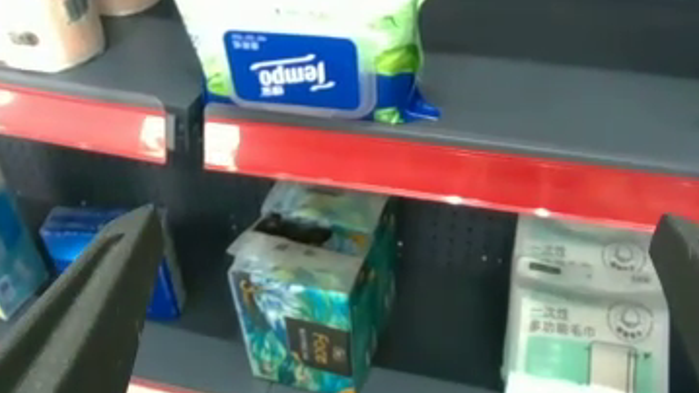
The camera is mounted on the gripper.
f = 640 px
I want the depth gap: how far behind the point at (372,41) is the point at (127,26) (cm)? Digits only. -> 17.5
What's the camera's distance to the point at (478,304) (cm)? Digits only. -> 82.8
Camera-to-point at (296,209) range (cm)? Digits only. -> 70.0
I'm wondering how far the point at (478,304) is from the point at (456,211). I need it in cm. Digits only. -> 12.7
how much deeper in the frame is the point at (98,176) than the point at (635,257)
I need it in cm. Digits only. -> 21.0
